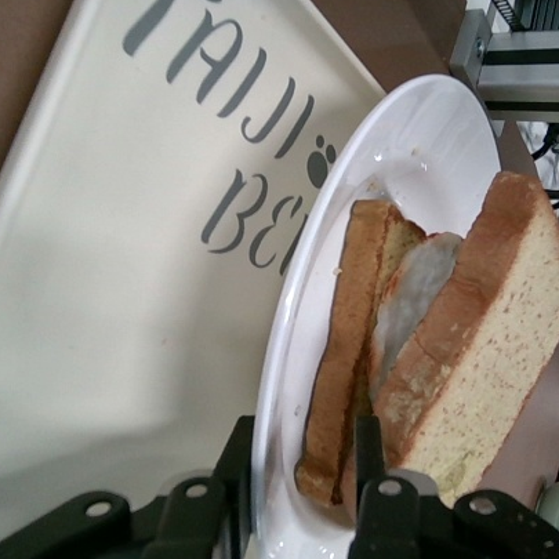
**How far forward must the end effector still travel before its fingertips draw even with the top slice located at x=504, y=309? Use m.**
0.030 m

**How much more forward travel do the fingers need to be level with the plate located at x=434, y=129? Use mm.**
62 mm

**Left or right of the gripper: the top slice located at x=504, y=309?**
right

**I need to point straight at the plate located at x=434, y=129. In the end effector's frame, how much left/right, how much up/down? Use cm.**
right 4.7 cm, then up 10.4 cm

